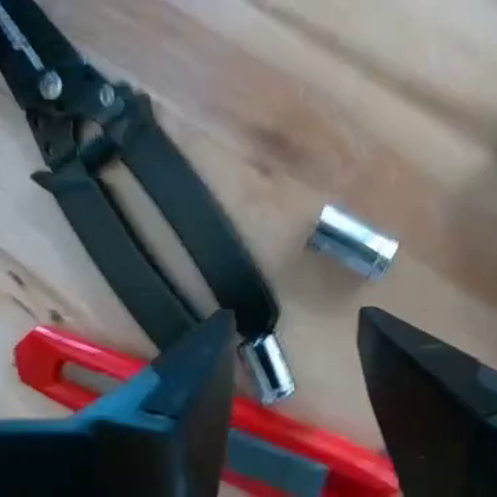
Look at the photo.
The straight-line distance between the gripper tips and the pliers @ (102, 231) is 3.3 inches.
